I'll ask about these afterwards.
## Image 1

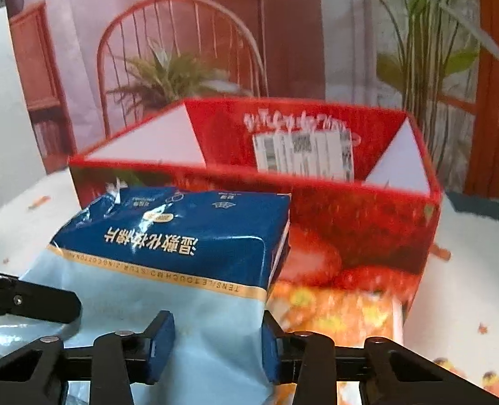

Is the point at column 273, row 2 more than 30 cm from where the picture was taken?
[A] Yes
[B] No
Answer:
A
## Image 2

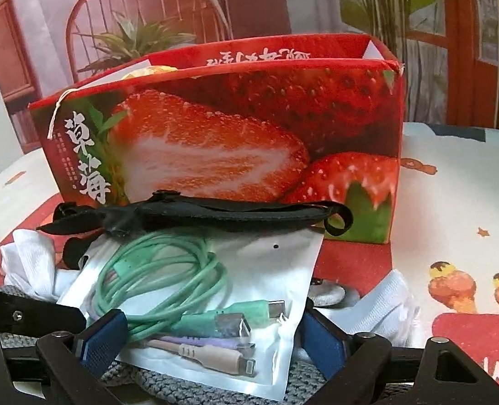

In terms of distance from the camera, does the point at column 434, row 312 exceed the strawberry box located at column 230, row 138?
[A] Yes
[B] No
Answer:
B
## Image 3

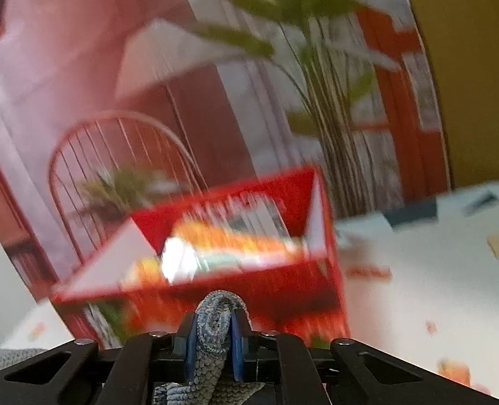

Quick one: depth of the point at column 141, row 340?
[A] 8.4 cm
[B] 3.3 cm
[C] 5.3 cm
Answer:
A
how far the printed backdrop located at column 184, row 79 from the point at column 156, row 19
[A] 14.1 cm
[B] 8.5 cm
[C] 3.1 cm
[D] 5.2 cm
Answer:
A
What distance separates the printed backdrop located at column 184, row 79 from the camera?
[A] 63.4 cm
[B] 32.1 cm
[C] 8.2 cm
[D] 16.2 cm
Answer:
A
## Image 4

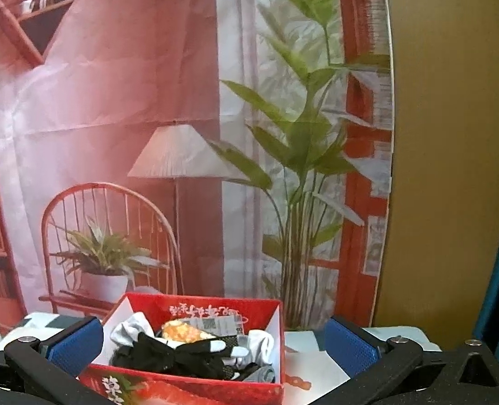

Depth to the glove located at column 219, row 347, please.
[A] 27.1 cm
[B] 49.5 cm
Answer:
B
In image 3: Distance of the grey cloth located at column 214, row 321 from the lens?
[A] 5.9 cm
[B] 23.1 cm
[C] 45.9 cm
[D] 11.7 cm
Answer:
D
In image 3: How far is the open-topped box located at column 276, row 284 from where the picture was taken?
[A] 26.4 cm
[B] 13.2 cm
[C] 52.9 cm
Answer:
A
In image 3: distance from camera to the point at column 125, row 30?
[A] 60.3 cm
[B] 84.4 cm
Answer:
A
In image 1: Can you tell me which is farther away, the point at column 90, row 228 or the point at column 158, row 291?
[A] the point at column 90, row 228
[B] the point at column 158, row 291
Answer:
A
